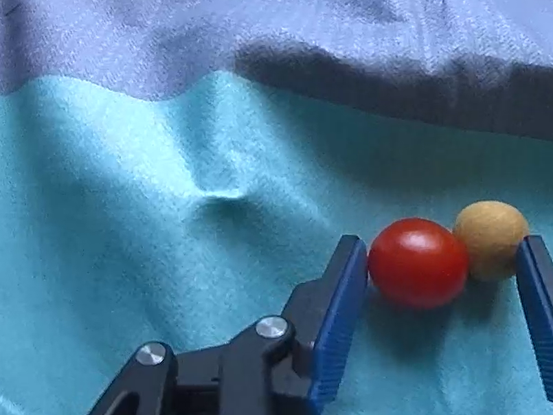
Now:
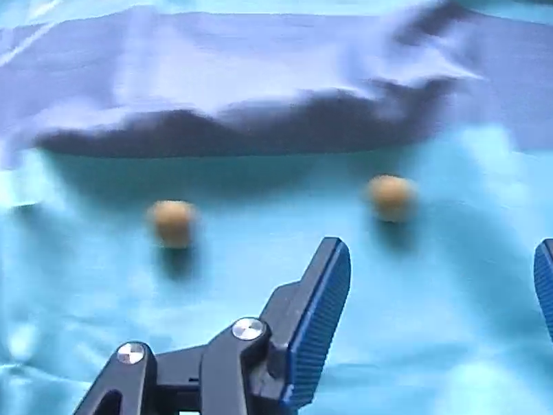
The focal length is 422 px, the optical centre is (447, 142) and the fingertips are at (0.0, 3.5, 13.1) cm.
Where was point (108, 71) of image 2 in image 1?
out of view
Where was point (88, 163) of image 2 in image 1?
[346, 118]
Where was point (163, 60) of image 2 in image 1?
out of view
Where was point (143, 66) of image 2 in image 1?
out of view
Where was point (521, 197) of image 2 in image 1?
out of view
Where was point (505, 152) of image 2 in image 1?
out of view
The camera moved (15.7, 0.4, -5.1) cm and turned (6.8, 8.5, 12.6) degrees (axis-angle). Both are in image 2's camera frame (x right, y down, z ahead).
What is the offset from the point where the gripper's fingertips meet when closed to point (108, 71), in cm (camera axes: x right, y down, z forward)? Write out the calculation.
Same point in image 1: out of view, so can't triangulate
Depth ≈ 21.6 cm
Right of the camera ≈ -23.2 cm
Down from the camera ≈ -4.8 cm
Offset = (right, down, depth) − fingertips = (-23.2, -4.8, 21.6) − (0.0, 3.5, 13.1) = (-23.2, -8.3, 8.5) cm
Between the fingers? no
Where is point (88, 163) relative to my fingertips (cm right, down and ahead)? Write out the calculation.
Same point in image 1: (346, 118)
Lens distortion: too large to triangulate
Depth ≈ 17.6 cm
Right of the camera ≈ -20.6 cm
Down from the camera ≈ 1.2 cm
Offset = (right, down, depth) − fingertips = (-20.6, 1.2, 17.6) − (0.0, 3.5, 13.1) = (-20.6, -2.3, 4.5) cm
Between the fingers? no
